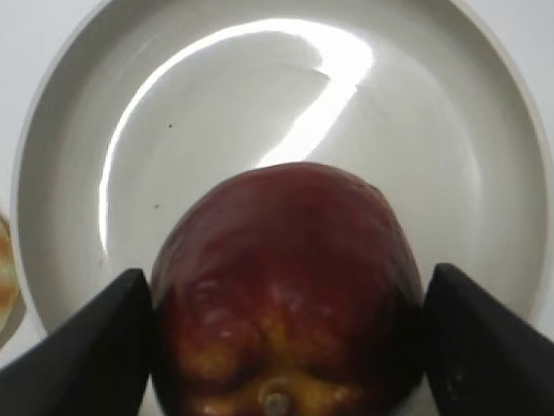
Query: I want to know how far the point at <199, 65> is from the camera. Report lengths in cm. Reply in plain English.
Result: The camera is separated from the point at <199, 65> by 22.8 cm.
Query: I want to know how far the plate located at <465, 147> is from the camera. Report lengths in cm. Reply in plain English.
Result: The camera is separated from the plate located at <465, 147> by 20.3 cm.
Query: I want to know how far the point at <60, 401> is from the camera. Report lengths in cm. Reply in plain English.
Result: The camera is separated from the point at <60, 401> by 7.8 cm.
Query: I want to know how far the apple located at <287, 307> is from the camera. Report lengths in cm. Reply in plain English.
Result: The camera is separated from the apple located at <287, 307> by 9.5 cm.
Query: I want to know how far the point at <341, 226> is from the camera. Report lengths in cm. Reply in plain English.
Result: The camera is separated from the point at <341, 226> by 11.1 cm.
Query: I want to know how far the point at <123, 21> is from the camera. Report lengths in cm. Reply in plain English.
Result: The camera is separated from the point at <123, 21> by 21.6 cm.
